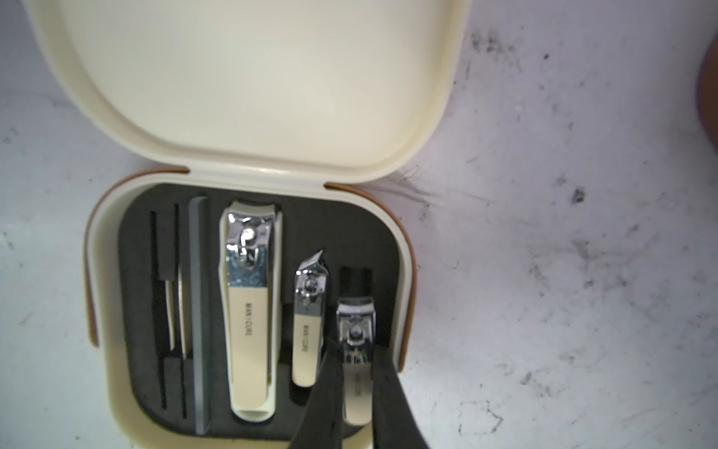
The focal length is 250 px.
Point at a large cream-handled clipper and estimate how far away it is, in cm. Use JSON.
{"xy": [250, 226], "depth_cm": 8.3}
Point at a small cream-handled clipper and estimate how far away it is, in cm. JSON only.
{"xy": [312, 273], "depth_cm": 9.0}
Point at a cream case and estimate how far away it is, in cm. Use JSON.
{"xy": [290, 98], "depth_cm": 7.3}
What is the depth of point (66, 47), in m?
0.065
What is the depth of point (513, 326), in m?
0.116
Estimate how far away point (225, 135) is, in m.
0.077
